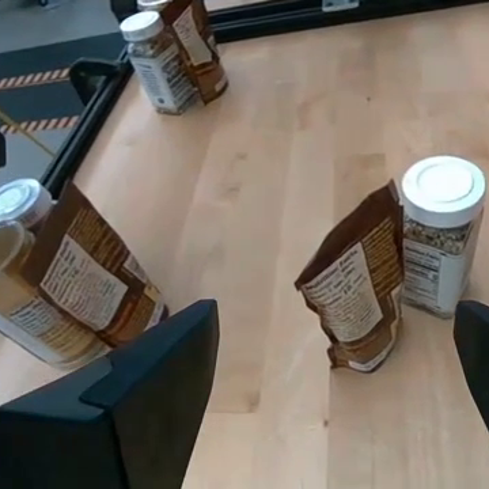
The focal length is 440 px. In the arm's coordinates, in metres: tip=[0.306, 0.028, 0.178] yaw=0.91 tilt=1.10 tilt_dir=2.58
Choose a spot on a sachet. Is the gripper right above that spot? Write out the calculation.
Sachet: at (356, 291)
Spot straight below the gripper: below the picture
Gap right in the picture ≈ 0.002 m
Gap up in the picture ≈ 0.085 m
Picture right, in the arm's axes = (cos(yaw), sin(yaw)) = (cos(0.91), sin(0.91)) = (0.614, 0.790)
Picture up, in the arm's axes = (-sin(yaw), cos(yaw)) = (-0.790, 0.614)
Move = gap right × picture right + gap up × picture up = 0.002 × (0.614, 0.790) + 0.085 × (-0.790, 0.614) = (-0.066, 0.054) m
New position = tip + move = (0.306, 0.028) + (-0.066, 0.054) = (0.240, 0.082) m
Length of the move = √((-0.066)² + 0.054²) = 0.085 m
Lined up (within 0.02 m)? 0.085 ≥ 0.02, so no
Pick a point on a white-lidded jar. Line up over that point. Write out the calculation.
White-lidded jar: at (443, 235)
Spot straight below the gripper: below the picture
Gap right in the picture ≈ 0.053 m
Gap up in the picture ≈ 0.111 m
Picture right, in the arm's axes = (cos(yaw), sin(yaw)) = (cos(0.91), sin(0.91)) = (0.614, 0.790)
Picture up, in the arm's axes = (-sin(yaw), cos(yaw)) = (-0.790, 0.614)
Move = gap right × picture right + gap up × picture up = 0.053 × (0.614, 0.790) + 0.111 × (-0.790, 0.614) = (-0.055, 0.110) m
New position = tip + move = (0.306, 0.028) + (-0.055, 0.110) = (0.251, 0.138) m
Length of the move = √((-0.055)² + 0.110²) = 0.123 m
Lined up before the move (within 0.02 m)? 0.123 ≥ 0.02, so no
